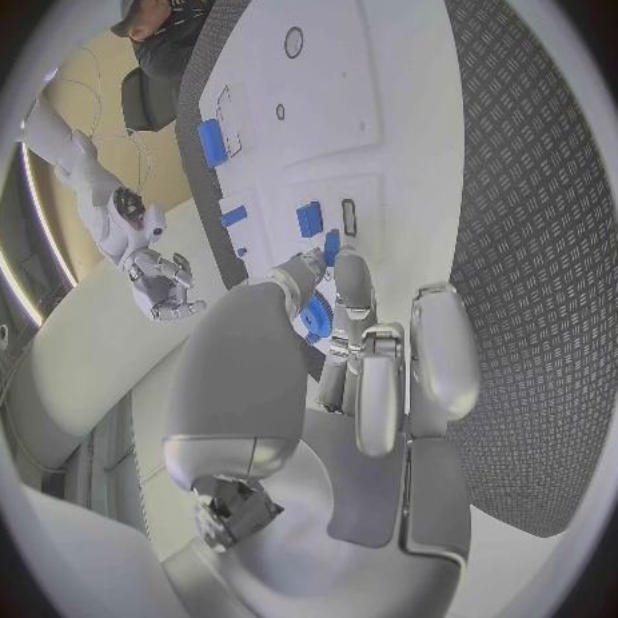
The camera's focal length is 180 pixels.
the spot at pixel <263, 252> camera range: 26.8 cm.
the spot at pixel <441, 192>-to-spot at pixel <362, 210> depth gap: 4.1 cm.
the spot at pixel <421, 260> depth beyond the spot at pixel <457, 194>: 3.7 cm.
